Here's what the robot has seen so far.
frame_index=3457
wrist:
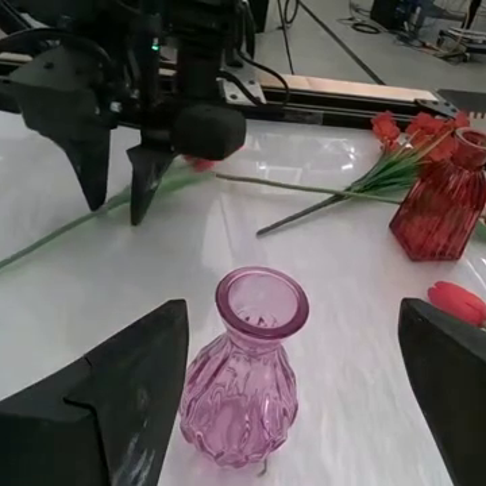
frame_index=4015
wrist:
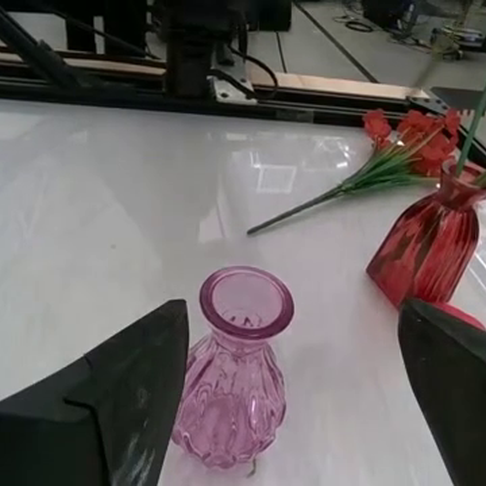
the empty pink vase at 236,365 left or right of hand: left
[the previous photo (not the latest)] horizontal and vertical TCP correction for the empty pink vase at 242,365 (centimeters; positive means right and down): [-1.6, 5.7]
